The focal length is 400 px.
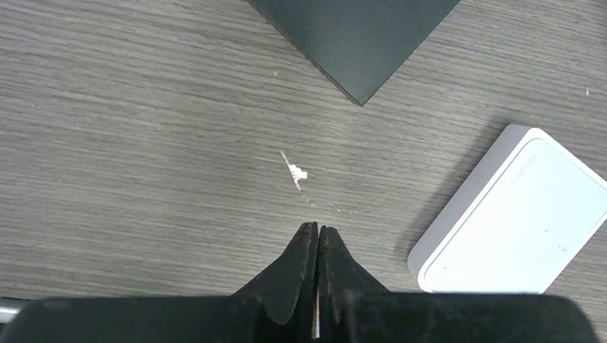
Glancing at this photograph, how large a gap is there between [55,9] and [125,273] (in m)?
0.138

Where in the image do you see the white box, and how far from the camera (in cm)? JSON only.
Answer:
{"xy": [514, 214], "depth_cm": 20.4}

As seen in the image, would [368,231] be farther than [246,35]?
Yes

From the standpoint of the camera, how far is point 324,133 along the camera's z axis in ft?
0.703

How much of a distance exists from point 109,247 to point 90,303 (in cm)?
21.0

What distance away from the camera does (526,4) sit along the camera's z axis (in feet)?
0.669

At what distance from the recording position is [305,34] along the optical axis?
180mm

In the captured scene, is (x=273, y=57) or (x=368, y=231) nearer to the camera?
(x=273, y=57)

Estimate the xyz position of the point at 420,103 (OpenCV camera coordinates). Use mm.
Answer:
(63, -36, 213)

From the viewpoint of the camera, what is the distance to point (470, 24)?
8.07 inches

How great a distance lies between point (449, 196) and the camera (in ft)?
0.736

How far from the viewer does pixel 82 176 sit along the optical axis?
0.215 metres

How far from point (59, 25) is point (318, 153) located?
0.140 metres

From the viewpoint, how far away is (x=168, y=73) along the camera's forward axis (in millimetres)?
205

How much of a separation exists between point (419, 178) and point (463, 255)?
0.048 metres

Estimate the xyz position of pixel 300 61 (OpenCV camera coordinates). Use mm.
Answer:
(-1, -56, 206)

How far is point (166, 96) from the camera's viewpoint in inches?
8.17
